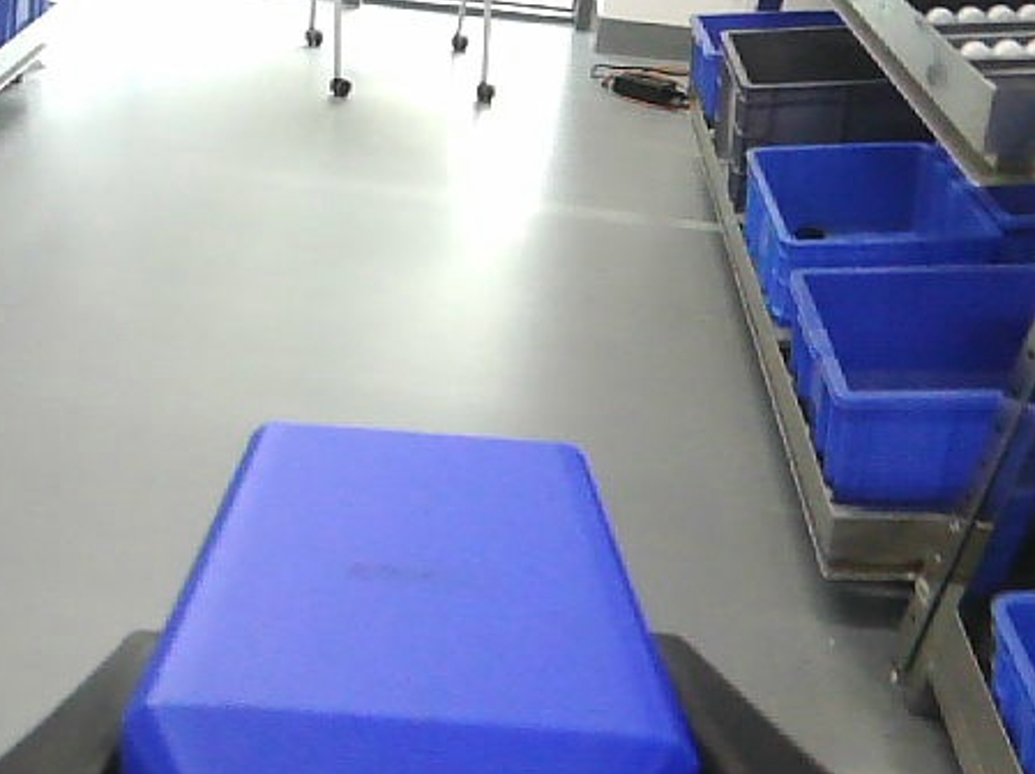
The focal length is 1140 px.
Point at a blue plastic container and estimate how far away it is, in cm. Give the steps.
Position in the image: (413, 759)
Opposite edges: (125, 723), (683, 723)
Size in pixels = 683 - 125 = 558 px
Actual size ≈ 4.5 cm
Depth = focal length × actual size / size in pixels = 1140 × 4.5 / 558 = 9.2 cm
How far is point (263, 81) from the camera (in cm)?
337.2
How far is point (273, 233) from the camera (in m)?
2.54
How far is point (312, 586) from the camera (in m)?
0.12
